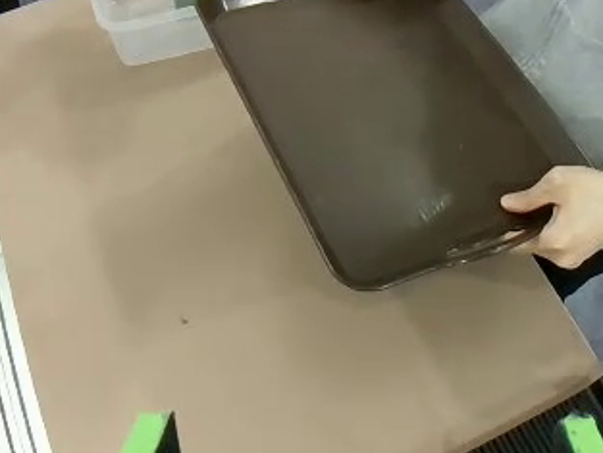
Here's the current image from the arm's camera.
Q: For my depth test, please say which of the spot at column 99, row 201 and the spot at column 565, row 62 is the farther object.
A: Comparing the spot at column 565, row 62 and the spot at column 99, row 201, the more distant object is the spot at column 99, row 201.
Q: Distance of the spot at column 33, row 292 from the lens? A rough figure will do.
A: The spot at column 33, row 292 has a depth from the camera of 31 inches.
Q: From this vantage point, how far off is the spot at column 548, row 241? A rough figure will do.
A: Measured from the camera, the spot at column 548, row 241 is 23 inches away.
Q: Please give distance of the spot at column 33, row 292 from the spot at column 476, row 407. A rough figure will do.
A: The straight-line distance between the spot at column 33, row 292 and the spot at column 476, row 407 is 21 inches.
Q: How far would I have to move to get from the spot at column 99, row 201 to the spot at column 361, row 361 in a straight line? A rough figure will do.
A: The distance of the spot at column 99, row 201 from the spot at column 361, row 361 is about 15 inches.
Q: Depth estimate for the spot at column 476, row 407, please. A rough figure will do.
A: Seen from the camera, the spot at column 476, row 407 lies at a depth of 28 inches.
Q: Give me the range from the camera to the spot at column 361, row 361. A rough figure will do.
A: The spot at column 361, row 361 sits 29 inches from the camera.
